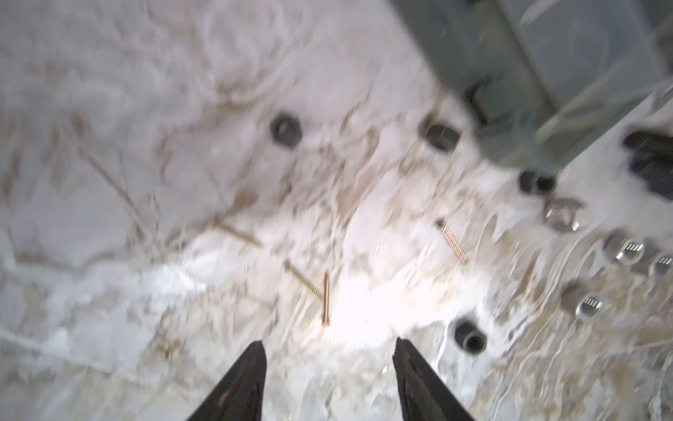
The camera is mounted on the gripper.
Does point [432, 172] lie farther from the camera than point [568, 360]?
No.
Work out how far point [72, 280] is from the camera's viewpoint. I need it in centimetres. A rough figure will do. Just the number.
18
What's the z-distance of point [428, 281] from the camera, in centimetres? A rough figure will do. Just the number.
19
